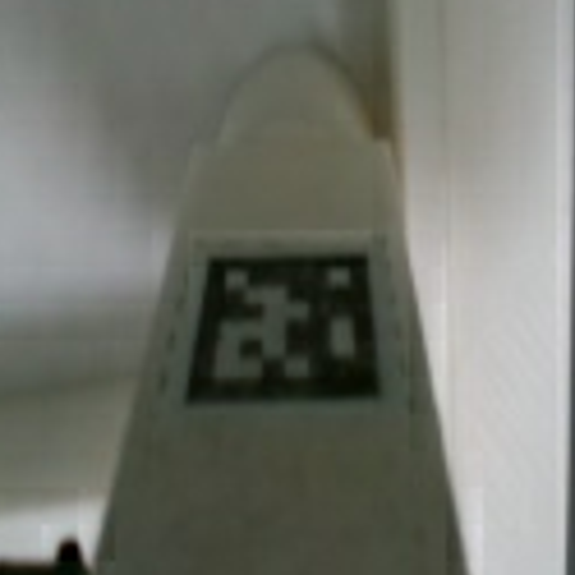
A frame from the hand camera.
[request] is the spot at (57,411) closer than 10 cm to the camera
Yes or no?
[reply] No
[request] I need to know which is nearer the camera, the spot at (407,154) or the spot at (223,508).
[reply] The spot at (223,508)
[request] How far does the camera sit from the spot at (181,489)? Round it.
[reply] Roughly 7 cm
